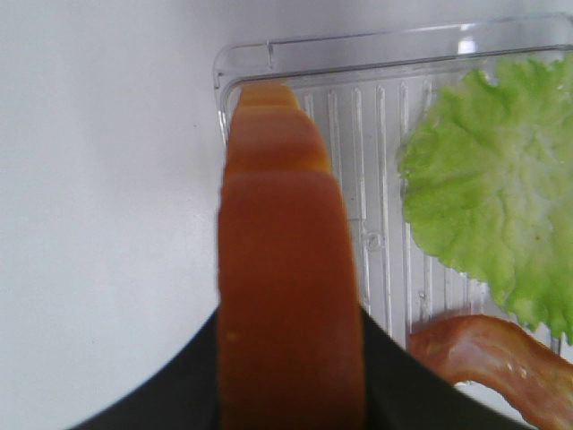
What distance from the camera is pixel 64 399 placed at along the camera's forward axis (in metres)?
0.230

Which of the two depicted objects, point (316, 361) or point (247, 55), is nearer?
point (316, 361)

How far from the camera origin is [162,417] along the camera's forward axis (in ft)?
0.201

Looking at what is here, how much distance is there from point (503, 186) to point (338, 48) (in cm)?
9.4

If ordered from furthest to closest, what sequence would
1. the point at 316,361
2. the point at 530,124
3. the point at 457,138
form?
the point at 457,138
the point at 530,124
the point at 316,361

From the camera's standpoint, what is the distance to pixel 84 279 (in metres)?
0.215

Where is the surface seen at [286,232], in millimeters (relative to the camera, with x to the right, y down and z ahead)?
(0, 5, 63)

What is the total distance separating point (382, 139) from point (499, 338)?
0.120m

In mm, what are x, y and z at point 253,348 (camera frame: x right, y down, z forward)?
(-4, 21, 61)

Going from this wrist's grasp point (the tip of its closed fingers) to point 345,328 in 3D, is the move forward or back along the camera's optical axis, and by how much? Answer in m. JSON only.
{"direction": "back", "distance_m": 0.058}

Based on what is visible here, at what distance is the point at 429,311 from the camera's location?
240 millimetres

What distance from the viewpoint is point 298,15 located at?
19.3 centimetres

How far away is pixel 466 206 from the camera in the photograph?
207 millimetres

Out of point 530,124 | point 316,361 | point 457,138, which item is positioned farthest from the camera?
point 457,138

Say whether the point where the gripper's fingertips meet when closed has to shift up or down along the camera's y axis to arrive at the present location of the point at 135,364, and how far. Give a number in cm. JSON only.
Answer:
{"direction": "down", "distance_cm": 5.5}

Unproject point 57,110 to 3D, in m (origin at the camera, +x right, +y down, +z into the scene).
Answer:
(-0.099, -0.037, 0.193)

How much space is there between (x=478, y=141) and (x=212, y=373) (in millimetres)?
162

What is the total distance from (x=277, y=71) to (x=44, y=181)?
0.116m

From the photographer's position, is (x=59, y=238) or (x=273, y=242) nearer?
(x=273, y=242)

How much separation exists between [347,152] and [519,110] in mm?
74

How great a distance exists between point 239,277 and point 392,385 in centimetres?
3.2

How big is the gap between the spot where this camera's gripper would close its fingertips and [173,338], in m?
0.129

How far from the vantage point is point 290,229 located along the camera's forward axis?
0.064 metres

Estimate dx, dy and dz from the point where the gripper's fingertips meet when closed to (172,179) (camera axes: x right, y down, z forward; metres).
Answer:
(-0.053, -0.039, 0.086)

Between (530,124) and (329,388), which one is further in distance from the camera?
(530,124)

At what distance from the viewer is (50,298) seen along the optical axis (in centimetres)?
21.6

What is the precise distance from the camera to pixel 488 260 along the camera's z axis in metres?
0.213
